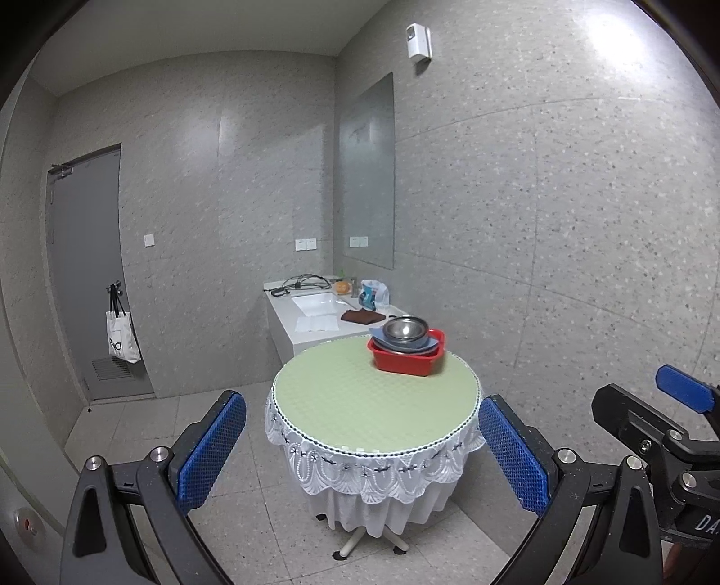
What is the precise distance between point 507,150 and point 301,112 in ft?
5.542

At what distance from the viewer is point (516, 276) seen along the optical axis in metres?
0.829

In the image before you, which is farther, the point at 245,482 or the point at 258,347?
the point at 258,347

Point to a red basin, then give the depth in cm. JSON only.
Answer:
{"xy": [408, 358], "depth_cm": 83.6}

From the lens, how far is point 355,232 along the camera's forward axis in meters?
1.812

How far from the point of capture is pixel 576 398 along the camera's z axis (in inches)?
25.98

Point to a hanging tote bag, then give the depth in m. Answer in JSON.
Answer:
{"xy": [121, 338], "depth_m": 1.594}

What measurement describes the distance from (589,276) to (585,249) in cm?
7.4

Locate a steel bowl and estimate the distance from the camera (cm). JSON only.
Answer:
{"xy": [405, 328], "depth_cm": 91.8}

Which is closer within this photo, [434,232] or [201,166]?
[434,232]

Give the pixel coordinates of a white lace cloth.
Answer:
[373, 463]

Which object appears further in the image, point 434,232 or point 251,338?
point 251,338

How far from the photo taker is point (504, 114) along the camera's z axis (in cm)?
68.4

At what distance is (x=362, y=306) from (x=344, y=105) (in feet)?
4.805

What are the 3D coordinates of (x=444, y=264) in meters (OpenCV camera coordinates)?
(0.337, -0.214, 1.137)

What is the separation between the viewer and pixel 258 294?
207.0cm

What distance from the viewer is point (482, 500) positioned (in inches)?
41.79

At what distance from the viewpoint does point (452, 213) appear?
103.6 cm

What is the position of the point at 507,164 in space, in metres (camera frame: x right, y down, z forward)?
(0.471, -0.496, 0.750)

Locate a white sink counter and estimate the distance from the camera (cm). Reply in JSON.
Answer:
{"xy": [324, 315], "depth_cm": 151.2}

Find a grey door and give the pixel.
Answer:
[85, 269]

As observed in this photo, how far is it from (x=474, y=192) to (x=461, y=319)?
0.500 m

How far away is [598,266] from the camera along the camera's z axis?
0.560 meters
